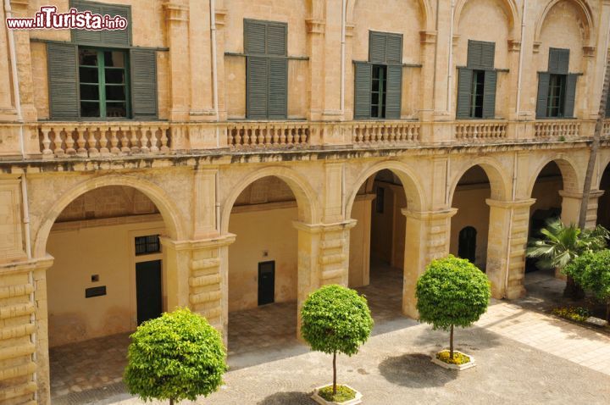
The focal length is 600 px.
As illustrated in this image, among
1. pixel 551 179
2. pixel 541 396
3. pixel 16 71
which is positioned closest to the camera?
pixel 16 71

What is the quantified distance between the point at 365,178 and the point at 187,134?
6.35 m

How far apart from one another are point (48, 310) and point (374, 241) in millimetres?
16934

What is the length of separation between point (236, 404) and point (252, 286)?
7.89 meters

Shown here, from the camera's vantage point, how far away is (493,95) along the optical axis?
2322 cm

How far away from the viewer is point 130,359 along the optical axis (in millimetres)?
12875

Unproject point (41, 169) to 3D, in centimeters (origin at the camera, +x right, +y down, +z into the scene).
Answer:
(-598, -76, 1373)

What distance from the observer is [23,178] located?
44.9 ft

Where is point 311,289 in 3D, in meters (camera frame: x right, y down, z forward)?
(0.20, 2.76, 19.25)

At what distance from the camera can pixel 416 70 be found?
2089cm

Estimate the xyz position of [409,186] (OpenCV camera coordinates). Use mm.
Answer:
(3680, -551, 21266)

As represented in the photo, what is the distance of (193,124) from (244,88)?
217 centimetres

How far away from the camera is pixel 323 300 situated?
1535cm

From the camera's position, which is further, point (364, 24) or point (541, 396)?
point (364, 24)

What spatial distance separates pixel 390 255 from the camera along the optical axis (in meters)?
30.0

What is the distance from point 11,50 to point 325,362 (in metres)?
11.9

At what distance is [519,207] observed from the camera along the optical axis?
79.5ft

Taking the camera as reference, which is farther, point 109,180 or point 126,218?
point 126,218

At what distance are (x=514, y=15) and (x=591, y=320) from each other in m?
11.7

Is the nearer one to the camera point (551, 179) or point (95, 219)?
point (95, 219)

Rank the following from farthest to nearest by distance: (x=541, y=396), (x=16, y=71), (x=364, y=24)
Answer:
(x=364, y=24) > (x=541, y=396) > (x=16, y=71)

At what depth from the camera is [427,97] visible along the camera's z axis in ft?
68.7

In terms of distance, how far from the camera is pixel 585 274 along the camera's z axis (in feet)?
69.7
